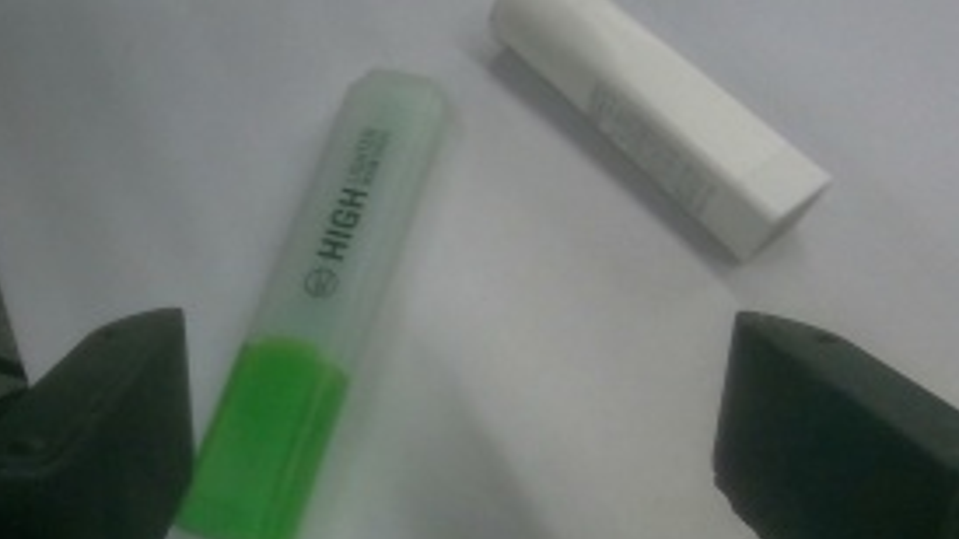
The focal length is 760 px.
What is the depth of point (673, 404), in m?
0.16
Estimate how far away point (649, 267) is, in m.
0.17
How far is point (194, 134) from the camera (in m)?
0.20
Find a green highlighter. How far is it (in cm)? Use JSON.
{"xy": [267, 432], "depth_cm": 15.0}
